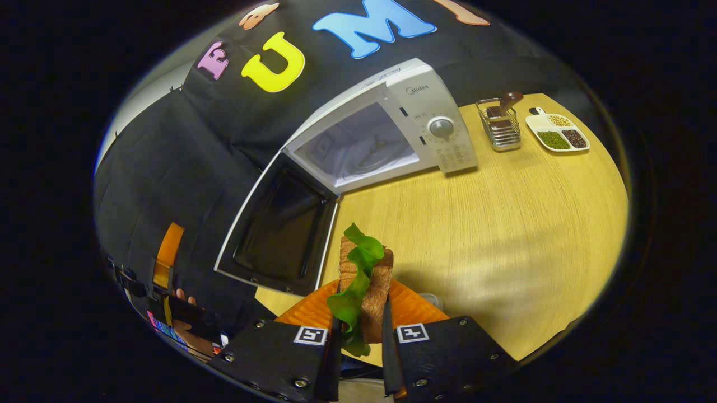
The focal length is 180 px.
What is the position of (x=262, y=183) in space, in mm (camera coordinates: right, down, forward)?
(-208, -54, 341)

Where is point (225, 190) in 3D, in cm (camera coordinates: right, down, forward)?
(-91.8, -12.2, 97.2)

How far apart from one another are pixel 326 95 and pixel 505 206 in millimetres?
743

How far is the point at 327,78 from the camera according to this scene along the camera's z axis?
0.516m

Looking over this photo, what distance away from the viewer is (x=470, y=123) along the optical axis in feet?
1.345

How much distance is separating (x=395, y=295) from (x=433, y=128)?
288 mm

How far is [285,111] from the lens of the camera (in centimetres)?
69.7

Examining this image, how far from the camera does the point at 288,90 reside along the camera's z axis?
597mm

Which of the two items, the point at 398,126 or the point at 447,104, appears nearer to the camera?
the point at 447,104

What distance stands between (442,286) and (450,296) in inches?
0.95

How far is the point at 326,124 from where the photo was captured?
32.8 cm

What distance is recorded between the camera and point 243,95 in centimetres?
62.6

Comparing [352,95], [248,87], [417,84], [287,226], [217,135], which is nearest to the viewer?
[417,84]

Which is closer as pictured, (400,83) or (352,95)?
(400,83)

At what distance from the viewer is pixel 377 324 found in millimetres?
90

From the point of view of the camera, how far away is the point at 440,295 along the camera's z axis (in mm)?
237

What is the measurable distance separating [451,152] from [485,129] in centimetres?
15.6

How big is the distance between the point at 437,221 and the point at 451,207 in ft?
0.138

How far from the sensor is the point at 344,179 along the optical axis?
0.502 meters

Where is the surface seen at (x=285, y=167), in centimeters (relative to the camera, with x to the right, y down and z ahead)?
(-18.2, -10.8, 40.4)

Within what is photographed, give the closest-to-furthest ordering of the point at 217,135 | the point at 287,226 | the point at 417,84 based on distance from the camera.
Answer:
the point at 417,84 → the point at 287,226 → the point at 217,135

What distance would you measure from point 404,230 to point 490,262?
186 millimetres

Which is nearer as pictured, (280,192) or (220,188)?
(280,192)
